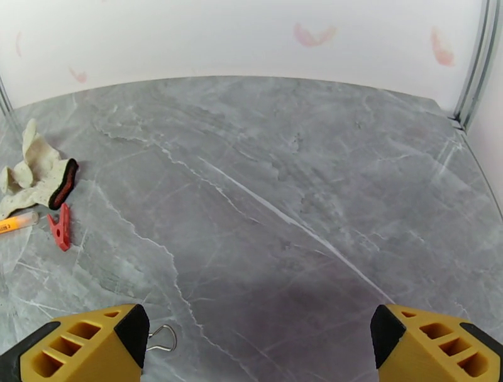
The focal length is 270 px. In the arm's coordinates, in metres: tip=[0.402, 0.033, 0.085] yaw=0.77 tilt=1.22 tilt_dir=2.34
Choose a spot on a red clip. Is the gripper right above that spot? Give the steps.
Red clip: pixel (61, 227)
Where the gripper would land: (263, 352)
Offset right in the picture ≈ -0.196 m
Offset up in the picture ≈ 0.088 m
Picture right, in the arm's axes = (cos(yaw), sin(yaw)) = (cos(0.77), sin(0.77)) = (0.718, 0.696)
Picture up, in the arm's axes = (-sin(yaw), cos(yaw)) = (-0.696, 0.718)
Move = offset right × picture right + offset up × picture up = -0.196 × (0.718, 0.696) + 0.088 × (-0.696, 0.718) = (-0.202, -0.073) m
Goal = tip + move = (0.402, 0.033) + (-0.202, -0.073) = (0.200, -0.040) m
Distance to move = √((-0.202)² + (-0.073)²) = 0.215 m
Lined up (within 0.02 m)? 0.215 ≥ 0.02, so no
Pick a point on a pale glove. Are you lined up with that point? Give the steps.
Pale glove: pixel (37, 179)
Where the gripper would land: (263, 352)
Offset right in the picture ≈ -0.283 m
Offset up in the picture ≈ 0.153 m
Picture right, in the arm's axes = (cos(yaw), sin(yaw)) = (cos(0.77), sin(0.77)) = (0.718, 0.696)
Picture up, in the arm's axes = (-sin(yaw), cos(yaw)) = (-0.696, 0.718)
Move = offset right × picture right + offset up × picture up = -0.283 × (0.718, 0.696) + 0.153 × (-0.696, 0.718) = (-0.310, -0.087) m
Goal = tip + move = (0.402, 0.033) + (-0.310, -0.087) = (0.092, -0.054) m
Distance to move = √((-0.310)² + (-0.087)²) = 0.322 m
Lined up (within 0.02 m)? 0.322 ≥ 0.02, so no
